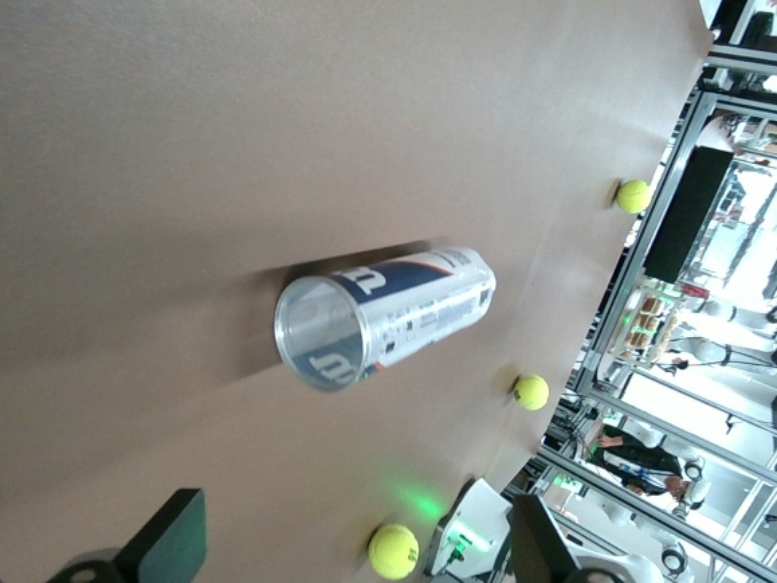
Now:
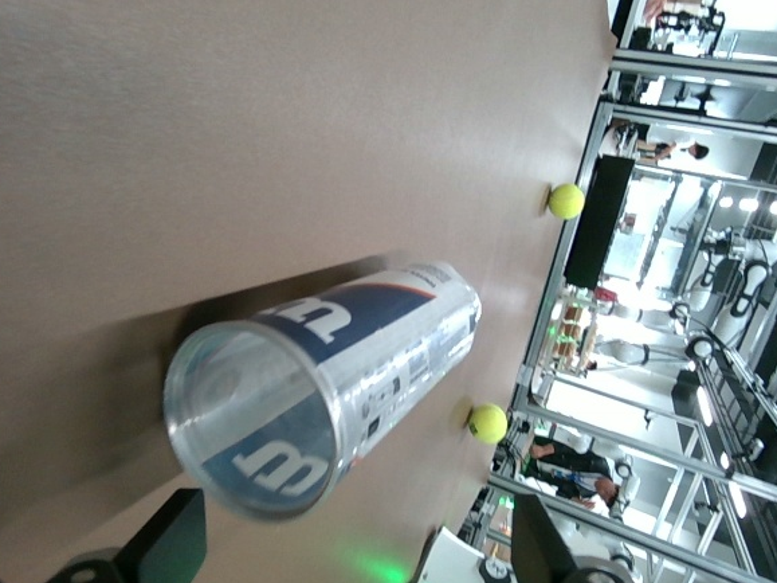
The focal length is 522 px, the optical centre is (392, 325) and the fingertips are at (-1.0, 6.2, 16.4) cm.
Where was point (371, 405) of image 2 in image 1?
[389, 334]
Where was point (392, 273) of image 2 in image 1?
[425, 255]
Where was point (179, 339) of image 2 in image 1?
[287, 283]
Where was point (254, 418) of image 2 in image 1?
[324, 337]
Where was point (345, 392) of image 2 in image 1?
[373, 323]
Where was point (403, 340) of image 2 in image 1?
[419, 299]
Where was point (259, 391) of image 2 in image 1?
[329, 321]
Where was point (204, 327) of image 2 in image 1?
[301, 277]
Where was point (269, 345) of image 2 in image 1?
[336, 294]
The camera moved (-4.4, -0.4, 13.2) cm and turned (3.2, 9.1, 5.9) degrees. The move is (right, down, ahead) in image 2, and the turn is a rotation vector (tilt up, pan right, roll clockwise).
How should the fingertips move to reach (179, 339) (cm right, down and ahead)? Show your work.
In image 1: (287, 283)
Lens distortion: small
Corrected for the turn = (287, 283) rotated by (-3.2, -9.1, -5.9) degrees = (195, 327)
Disparity in x = 195 - 179 = 16 px
Pixels from centre = 195 - 392 = -197 px
Depth = (focal length * move right - pixels from centre * move ahead) / disparity = (522 * (-4.4) - (-197) * 13.2) / 16 = (-2296.8 - (-2600.4)) / 16 = 303.6 / 16 = 19.0 cm
Right of the camera = (x - centre x) * depth / focal length = (179 - 392) * 19.0 / 522 = -7.8 cm
Down from the camera = (y - centre y) * depth / focal length = (339 - 325) * 19.0 / 522 = 0.5 cm
Offset = (right, down, depth) - fingertips = (-7.8, 0.5, 19.0) - (-1.0, 6.2, 16.4) = (-6.8, -5.7, 2.6) cm
If I closed now, would that point be between the fingertips? no
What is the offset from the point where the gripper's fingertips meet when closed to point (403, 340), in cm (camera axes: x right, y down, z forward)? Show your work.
In image 1: (419, 299)
Lens distortion: small
Corrected for the turn = (419, 299) rotated by (-3.2, -9.1, -5.9) degrees = (335, 330)
Disparity in x = 335 - 403 = -68 px
Pixels from centre = 335 - 392 = -57 px
Depth = (focal length * move right - pixels from centre * move ahead) / disparity = (522 * (-4.4) - (-57) * 13.2) / (-68) = (-2296.8 - (-752.4)) / (-68) = -1544.4 / (-68) = 22.7 cm
Right of the camera = (x - centre x) * depth / focal length = (403 - 392) * 22.7 / 522 = 0.5 cm
Down from the camera = (y - centre y) * depth / focal length = (340 - 325) * 22.7 / 522 = 0.7 cm
Offset = (right, down, depth) - fingertips = (0.5, 0.7, 22.7) - (-1.0, 6.2, 16.4) = (1.5, -5.5, 6.3) cm
If I closed now, would that point be between the fingertips? no
